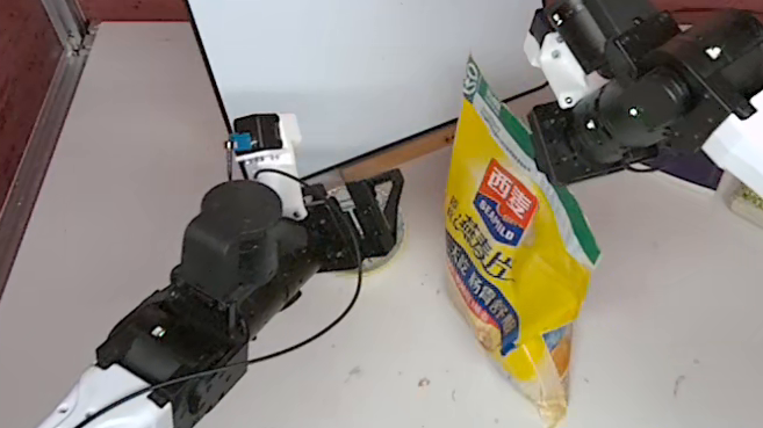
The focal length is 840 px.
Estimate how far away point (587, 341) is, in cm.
92.1
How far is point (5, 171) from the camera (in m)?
1.096
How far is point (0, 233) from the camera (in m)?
1.064
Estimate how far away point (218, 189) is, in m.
0.605
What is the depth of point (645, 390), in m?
0.895
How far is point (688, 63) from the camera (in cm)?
51.0
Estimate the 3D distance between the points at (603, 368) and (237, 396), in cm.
39.3
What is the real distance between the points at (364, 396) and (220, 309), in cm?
35.5
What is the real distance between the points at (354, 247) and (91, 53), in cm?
69.7
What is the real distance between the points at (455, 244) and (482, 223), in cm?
4.9
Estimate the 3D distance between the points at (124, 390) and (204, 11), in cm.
44.7
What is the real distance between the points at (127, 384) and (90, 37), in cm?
81.7
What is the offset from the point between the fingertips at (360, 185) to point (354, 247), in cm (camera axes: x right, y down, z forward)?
0.4, 4.3, -9.5
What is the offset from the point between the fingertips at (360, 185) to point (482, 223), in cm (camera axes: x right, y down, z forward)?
11.8, 4.5, 6.2
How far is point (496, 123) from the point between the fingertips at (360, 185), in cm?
14.7
